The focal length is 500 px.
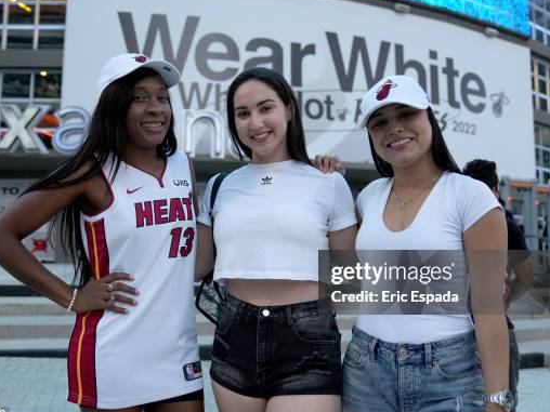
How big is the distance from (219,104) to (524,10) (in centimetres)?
1611

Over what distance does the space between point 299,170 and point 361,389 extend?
0.96 meters

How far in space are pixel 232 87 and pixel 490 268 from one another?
1.31m

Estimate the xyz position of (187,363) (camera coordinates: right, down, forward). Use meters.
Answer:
(-0.38, 0.69, 2.14)

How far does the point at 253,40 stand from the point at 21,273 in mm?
16237

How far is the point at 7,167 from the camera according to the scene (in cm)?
1579

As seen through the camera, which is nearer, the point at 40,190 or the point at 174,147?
the point at 40,190

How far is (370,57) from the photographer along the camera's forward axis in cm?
1829

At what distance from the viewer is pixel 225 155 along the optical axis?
15069mm

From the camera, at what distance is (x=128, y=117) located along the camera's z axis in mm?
2164

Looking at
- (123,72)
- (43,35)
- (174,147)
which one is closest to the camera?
(123,72)

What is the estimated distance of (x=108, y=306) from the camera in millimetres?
2019

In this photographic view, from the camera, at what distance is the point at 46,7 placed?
662 inches

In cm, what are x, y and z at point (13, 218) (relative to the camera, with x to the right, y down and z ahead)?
(-106, 5, 197)

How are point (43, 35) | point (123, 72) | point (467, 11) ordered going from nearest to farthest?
point (123, 72) → point (43, 35) → point (467, 11)

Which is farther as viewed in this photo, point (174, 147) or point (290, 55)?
point (290, 55)

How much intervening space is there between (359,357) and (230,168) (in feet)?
47.9

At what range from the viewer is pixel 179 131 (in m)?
15.9

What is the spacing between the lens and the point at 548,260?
8161 millimetres

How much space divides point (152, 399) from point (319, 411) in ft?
2.25

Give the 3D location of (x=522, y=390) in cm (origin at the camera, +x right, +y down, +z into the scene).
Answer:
(272, 204, 555)

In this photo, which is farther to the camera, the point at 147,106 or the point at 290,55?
the point at 290,55

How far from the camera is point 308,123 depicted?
17.3 metres
